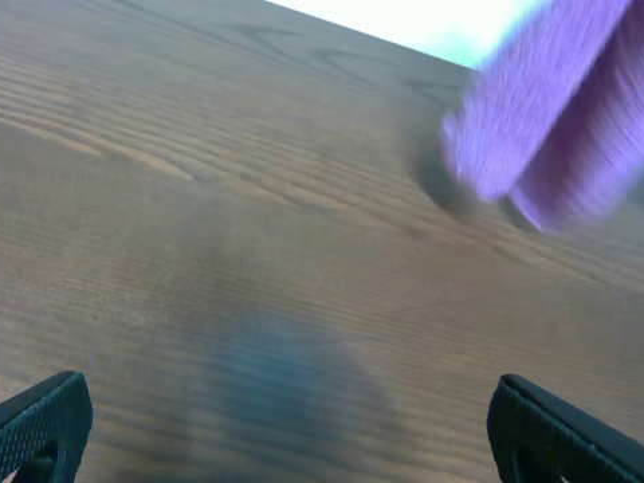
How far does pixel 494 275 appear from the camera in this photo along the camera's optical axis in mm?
346

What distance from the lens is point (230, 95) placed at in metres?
0.379

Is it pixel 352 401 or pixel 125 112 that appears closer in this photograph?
pixel 352 401

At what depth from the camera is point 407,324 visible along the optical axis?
285 mm

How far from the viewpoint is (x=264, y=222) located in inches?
11.74

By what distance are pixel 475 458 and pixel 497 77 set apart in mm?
234

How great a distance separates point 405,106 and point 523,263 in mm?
209

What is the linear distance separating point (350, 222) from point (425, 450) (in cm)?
16.0

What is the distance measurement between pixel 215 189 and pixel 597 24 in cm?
25.5

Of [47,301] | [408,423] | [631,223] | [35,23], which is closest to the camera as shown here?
[47,301]

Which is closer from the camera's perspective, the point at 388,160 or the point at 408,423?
the point at 408,423

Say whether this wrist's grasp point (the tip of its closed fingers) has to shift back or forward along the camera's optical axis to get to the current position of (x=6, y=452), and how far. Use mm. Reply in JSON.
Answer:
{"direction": "back", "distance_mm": 30}

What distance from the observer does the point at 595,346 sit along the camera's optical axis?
335 mm

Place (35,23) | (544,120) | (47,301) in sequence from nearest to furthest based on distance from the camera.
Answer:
(47,301) < (544,120) < (35,23)

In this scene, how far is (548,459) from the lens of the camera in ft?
0.259

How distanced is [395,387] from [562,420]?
185 millimetres

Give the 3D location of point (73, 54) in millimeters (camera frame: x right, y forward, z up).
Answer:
(-206, 343, 155)

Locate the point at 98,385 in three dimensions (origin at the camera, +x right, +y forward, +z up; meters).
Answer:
(-0.105, 0.196, -0.068)

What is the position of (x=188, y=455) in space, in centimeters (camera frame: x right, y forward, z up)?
(-6.1, 19.2, -9.7)

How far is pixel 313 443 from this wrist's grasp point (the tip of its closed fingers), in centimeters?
13.8

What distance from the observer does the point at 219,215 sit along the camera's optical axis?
28.8 cm

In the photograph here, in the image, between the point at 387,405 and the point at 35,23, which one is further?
the point at 35,23

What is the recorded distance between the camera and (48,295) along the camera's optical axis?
0.213m

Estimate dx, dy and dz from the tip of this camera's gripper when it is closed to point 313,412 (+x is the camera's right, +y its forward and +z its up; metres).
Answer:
(0.004, 0.131, -0.055)

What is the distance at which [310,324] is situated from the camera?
259 millimetres

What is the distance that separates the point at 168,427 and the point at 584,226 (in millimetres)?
418

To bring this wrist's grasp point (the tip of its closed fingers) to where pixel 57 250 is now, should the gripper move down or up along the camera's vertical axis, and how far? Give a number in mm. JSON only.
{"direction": "up", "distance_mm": 29}
